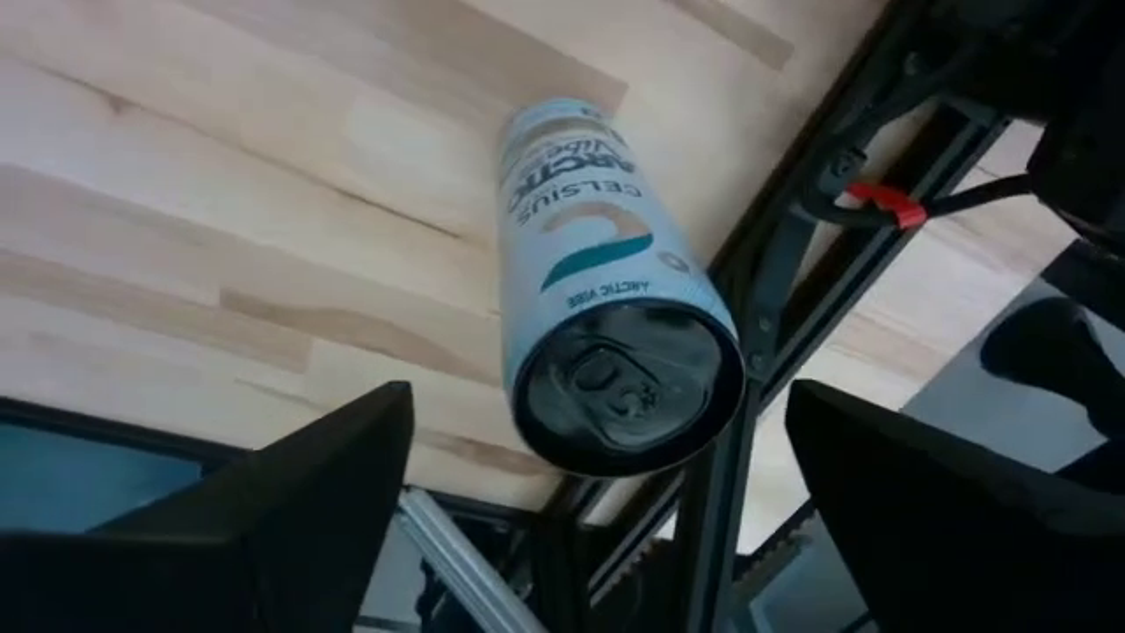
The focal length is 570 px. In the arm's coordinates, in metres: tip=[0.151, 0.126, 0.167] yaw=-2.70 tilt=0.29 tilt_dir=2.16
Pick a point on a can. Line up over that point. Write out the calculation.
Can: pixel (605, 289)
Where the gripper would land: (602, 338)
Error right in the picture ≈ 0.001 m
Error up in the picture ≈ 0.012 m
Picture right, in the arm's axes = (cos(yaw), sin(yaw)) = (cos(-2.70), sin(-2.70)) = (-0.904, -0.427)
Picture up, in the arm's axes = (-sin(yaw), cos(yaw)) = (0.427, -0.904)
Move = error right * picture right + error up * picture up = 0.001 * (-0.904, -0.427) + 0.012 * (0.427, -0.904) = (0.004, -0.011) m
Target = tip + move = (0.151, 0.126) + (0.004, -0.011) = (0.155, 0.115) m
Length of the move = sqrt(0.004^2 + (-0.011)^2) = 0.012 m
Lined up before the move (within 0.02 m)? 0.012 < 0.02, so yes
